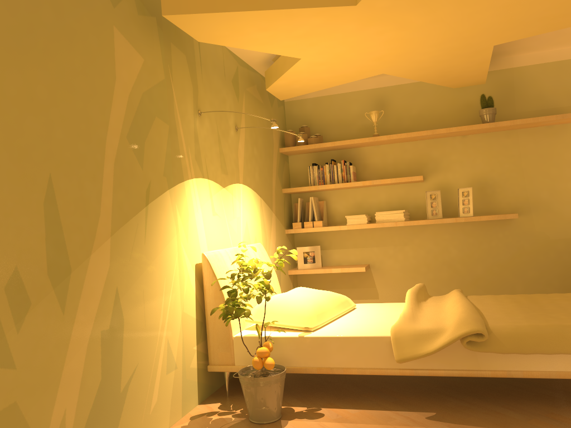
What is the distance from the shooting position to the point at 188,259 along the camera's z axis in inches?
116

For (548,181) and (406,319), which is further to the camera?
(548,181)

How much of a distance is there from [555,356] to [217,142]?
240 centimetres

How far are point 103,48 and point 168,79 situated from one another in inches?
22.7

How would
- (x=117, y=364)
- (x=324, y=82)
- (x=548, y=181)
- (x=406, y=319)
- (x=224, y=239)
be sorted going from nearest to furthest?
(x=117, y=364)
(x=406, y=319)
(x=224, y=239)
(x=324, y=82)
(x=548, y=181)

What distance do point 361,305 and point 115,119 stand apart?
2.21 m

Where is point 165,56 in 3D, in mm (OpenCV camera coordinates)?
(-695, -911, 2861)

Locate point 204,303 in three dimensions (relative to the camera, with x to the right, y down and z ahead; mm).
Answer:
(-507, 560, 3093)

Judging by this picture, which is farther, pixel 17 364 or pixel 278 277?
pixel 278 277

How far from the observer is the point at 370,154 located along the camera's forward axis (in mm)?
4882

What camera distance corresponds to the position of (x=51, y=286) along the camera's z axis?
74.8 inches

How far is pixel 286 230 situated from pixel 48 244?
307cm

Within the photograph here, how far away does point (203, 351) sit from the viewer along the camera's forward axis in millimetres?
3037

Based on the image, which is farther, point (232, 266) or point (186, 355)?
point (232, 266)

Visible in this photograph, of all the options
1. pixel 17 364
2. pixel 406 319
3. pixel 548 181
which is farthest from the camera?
pixel 548 181

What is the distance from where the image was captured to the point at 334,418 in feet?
8.44

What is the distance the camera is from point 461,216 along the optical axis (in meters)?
4.45

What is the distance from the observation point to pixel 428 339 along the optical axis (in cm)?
257

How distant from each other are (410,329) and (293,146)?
2.64 meters

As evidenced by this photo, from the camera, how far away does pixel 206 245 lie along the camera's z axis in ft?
10.4

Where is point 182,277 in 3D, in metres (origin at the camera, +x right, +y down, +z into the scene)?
(-0.59, 0.37, 2.86)

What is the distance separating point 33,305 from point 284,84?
2.75 meters

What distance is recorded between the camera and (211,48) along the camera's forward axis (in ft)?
11.4
